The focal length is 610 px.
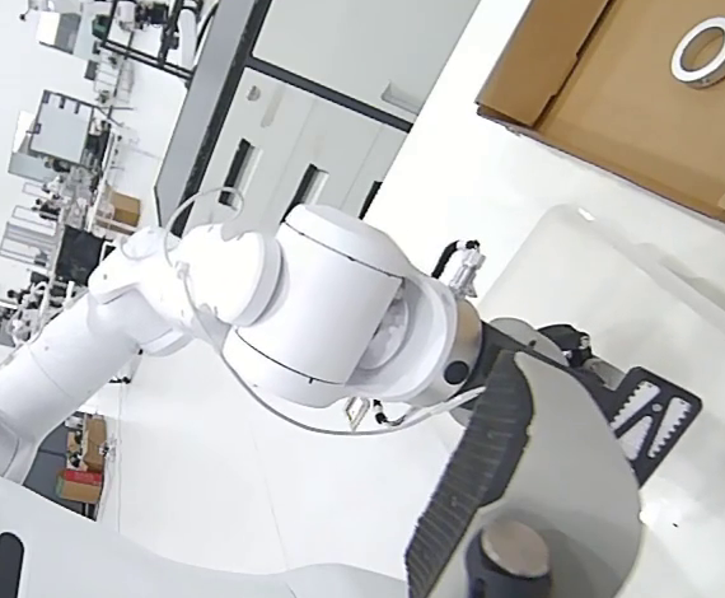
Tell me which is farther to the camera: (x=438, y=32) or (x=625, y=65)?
(x=438, y=32)

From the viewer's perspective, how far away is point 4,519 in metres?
0.403

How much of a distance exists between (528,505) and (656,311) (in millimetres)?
483

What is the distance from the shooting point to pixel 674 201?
50.3cm

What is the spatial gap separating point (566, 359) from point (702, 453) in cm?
11.9

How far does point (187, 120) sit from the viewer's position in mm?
1159

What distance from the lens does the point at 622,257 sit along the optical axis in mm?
565

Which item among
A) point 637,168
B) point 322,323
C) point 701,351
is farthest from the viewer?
point 637,168

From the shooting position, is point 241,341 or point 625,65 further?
point 625,65

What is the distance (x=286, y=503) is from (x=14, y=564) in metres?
2.173

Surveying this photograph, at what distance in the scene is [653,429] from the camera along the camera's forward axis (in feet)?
1.107

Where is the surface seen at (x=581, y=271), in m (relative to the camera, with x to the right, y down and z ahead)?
(0.182, -0.021, 0.597)

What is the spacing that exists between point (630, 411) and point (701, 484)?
155 mm

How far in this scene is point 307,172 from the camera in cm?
108.3

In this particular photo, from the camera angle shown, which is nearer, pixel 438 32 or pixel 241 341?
pixel 241 341

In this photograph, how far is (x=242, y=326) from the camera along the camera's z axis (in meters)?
0.334

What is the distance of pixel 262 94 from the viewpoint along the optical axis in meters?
0.996

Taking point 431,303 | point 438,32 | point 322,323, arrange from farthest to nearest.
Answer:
point 438,32 → point 431,303 → point 322,323

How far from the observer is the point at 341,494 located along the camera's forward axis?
214.0cm

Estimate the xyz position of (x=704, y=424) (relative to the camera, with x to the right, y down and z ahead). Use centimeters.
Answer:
(22.4, 8.6, 46.4)

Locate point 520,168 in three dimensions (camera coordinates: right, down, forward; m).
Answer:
(0.154, -0.133, 0.713)

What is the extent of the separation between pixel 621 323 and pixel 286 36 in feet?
2.301

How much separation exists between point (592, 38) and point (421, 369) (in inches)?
18.17
